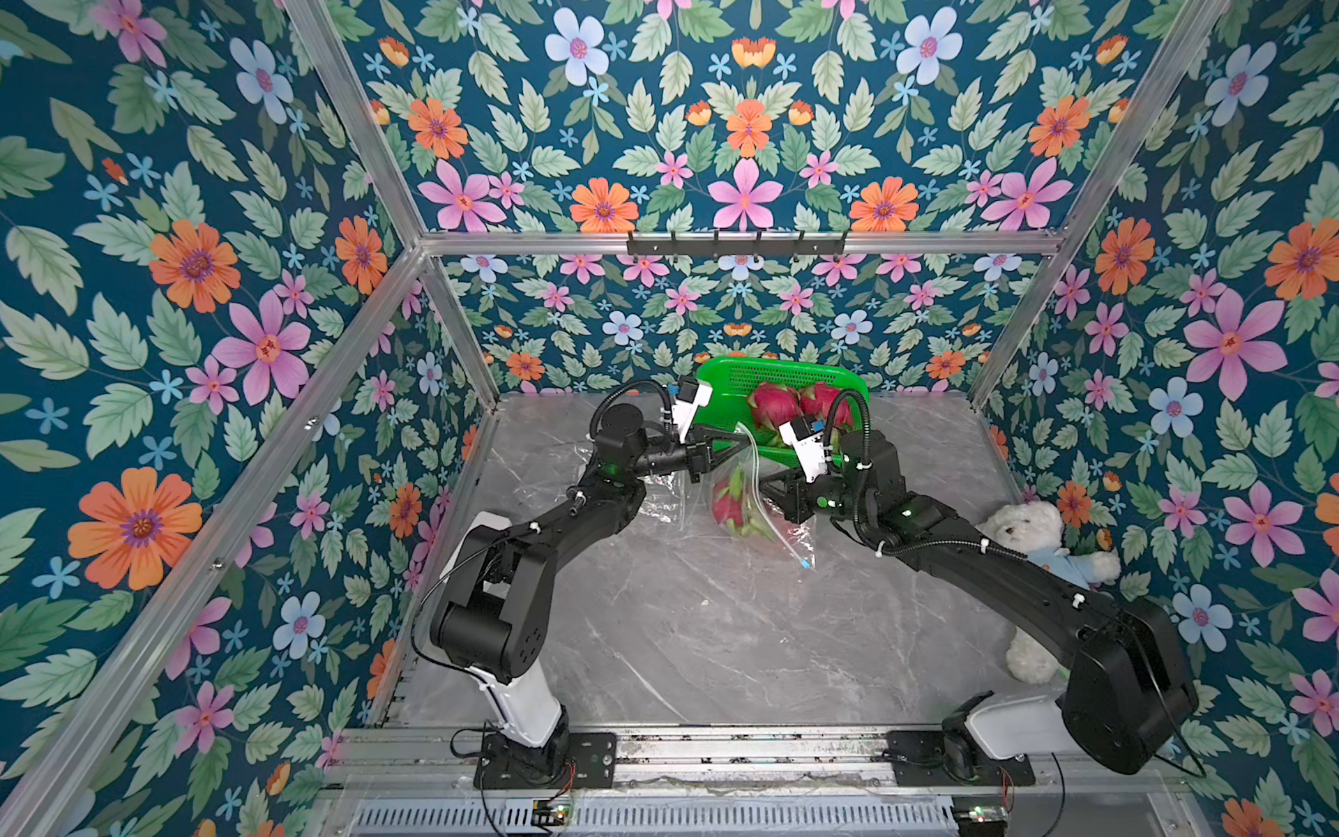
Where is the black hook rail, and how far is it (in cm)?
(715, 248), 92.9 cm
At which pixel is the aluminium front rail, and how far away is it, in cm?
(383, 782), 74.1 cm
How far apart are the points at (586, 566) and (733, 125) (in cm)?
79.5
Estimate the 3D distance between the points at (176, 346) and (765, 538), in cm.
73.6
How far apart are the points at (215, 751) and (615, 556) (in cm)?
56.0
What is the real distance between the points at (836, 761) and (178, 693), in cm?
81.4
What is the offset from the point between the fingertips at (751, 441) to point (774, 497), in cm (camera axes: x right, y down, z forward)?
3.3, 8.3, -1.1
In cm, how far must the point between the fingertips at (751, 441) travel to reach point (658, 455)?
14.2
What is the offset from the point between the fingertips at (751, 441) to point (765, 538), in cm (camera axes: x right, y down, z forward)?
2.1, 14.6, 0.3
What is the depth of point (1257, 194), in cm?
63.3
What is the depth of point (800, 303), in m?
1.073
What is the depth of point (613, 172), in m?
0.855
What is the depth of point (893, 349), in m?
1.164
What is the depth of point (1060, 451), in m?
0.996
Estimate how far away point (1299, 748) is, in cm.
59.7
